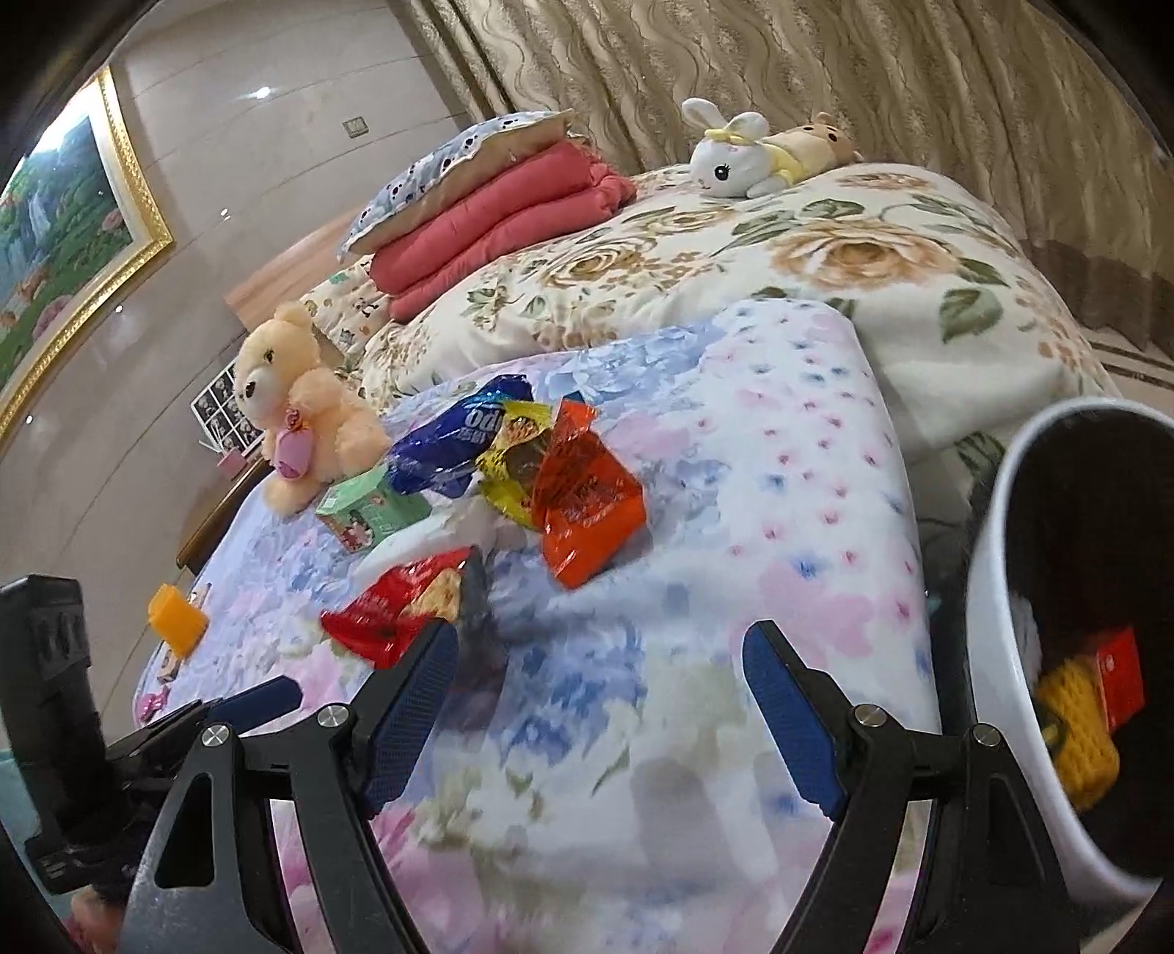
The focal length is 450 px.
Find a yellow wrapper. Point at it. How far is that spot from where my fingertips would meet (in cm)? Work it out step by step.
Where the fingertips would meet: at (600, 628), depth ≈ 12.9 cm
Yellow wrapper: at (511, 461), depth ≈ 22.8 cm
Ahead = object depth - fingertip depth = 22.8 - 12.9 = 9.9 cm
Right of the fingertips ≈ -4.4 cm
Down from the fingertips ≈ -5.8 cm
Total distance = sqrt(ahead^2 + right^2 + down^2) = sqrt(9.9^2 + (-4.4)^2 + (-5.8)^2) = 12.3 cm
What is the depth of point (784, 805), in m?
0.106
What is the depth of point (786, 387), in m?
0.245
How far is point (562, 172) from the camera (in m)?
0.695
